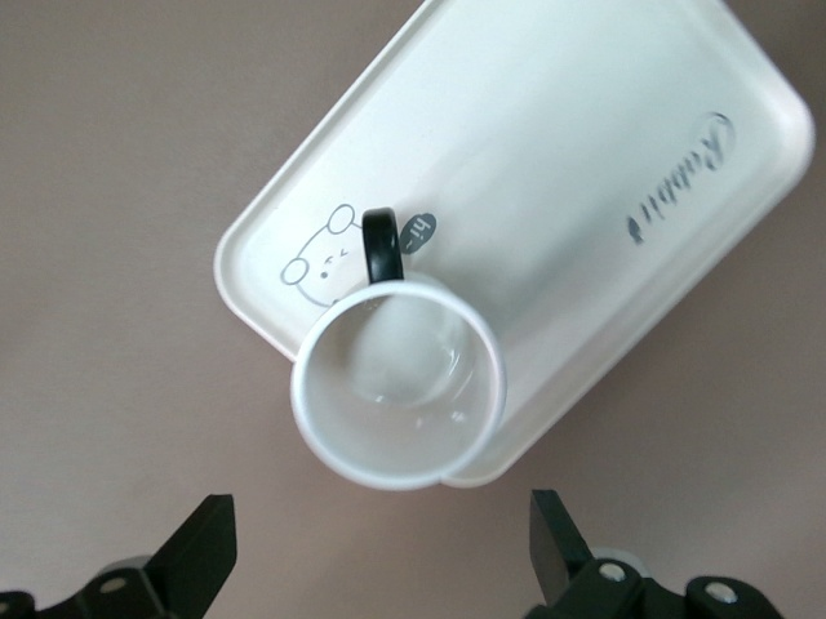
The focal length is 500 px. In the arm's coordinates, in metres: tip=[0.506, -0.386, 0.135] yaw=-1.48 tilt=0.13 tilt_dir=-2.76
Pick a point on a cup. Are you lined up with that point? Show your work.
Cup: at (398, 388)
Going straight down, the gripper lands at: (391, 365)
Error right in the image ≈ 0.005 m
Error up in the image ≈ -0.015 m
Image right, in the arm's axes = (cos(yaw), sin(yaw)) = (cos(-1.48), sin(-1.48)) = (0.091, -0.996)
Image up, in the arm's axes = (-sin(yaw), cos(yaw)) = (0.996, 0.091)
Move = error right * image right + error up * image up = 0.005 * (0.091, -0.996) + (-0.015) * (0.996, 0.091) = (-0.014, -0.006) m
Goal = tip + move = (0.506, -0.386) + (-0.014, -0.006) = (0.492, -0.392) m
Length of the move = sqrt((-0.014)^2 + (-0.006)^2) = 0.015 m
Lined up (within 0.02 m)? 0.015 < 0.02, so yes
